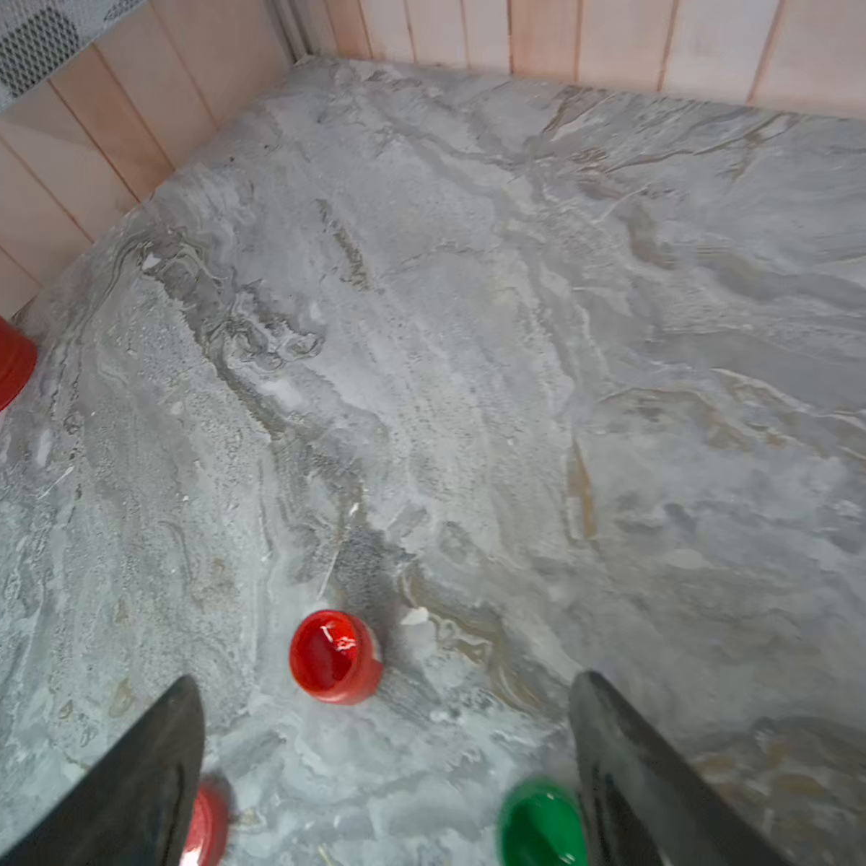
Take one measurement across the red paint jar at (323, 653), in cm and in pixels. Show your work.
True span ~ 4.0 cm
Endpoints: (292, 641), (381, 675)
Span in the image = sqrt((381 - 292)**2 + (675 - 641)**2) = 95 px
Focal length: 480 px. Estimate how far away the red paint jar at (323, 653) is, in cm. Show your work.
Depth = focal length * true span / span in the image = 480 * 4.0 / 95 = 20.2 cm
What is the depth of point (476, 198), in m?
0.357
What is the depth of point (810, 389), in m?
0.221
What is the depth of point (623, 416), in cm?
24.1
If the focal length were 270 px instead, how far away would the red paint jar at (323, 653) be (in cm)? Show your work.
Depth = focal length * true span / span in the image = 270 * 4.0 / 95 = 11.4 cm
